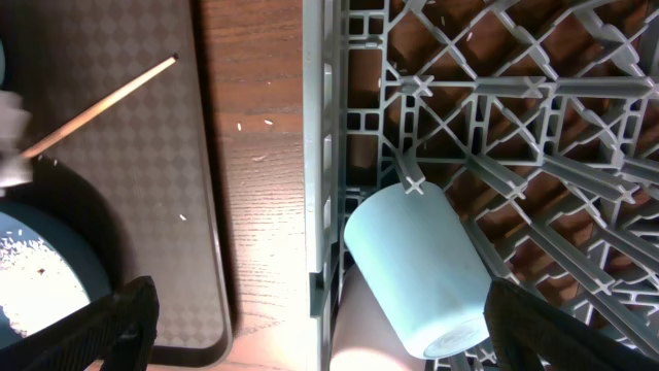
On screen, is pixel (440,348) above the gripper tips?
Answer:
no
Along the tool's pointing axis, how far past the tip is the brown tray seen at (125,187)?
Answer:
0.205 m
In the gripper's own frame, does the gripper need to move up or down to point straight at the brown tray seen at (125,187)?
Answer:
down
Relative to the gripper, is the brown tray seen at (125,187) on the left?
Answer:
yes
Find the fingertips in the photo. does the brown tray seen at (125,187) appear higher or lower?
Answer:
higher
